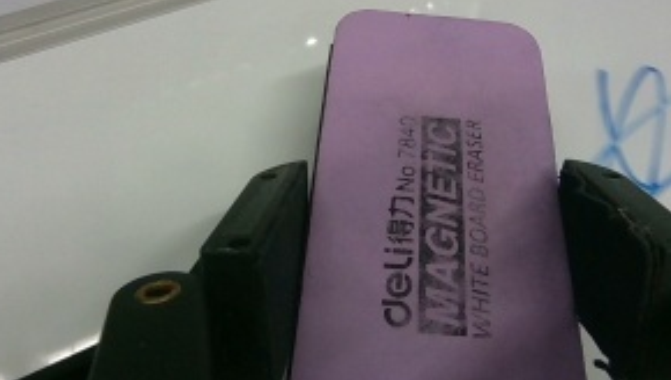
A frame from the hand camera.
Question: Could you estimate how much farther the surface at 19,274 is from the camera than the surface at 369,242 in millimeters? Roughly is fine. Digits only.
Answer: 41

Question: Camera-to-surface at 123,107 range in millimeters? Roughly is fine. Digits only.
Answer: 148

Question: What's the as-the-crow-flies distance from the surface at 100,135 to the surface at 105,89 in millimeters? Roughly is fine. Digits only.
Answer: 16

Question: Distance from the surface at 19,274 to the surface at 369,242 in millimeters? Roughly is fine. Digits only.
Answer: 90

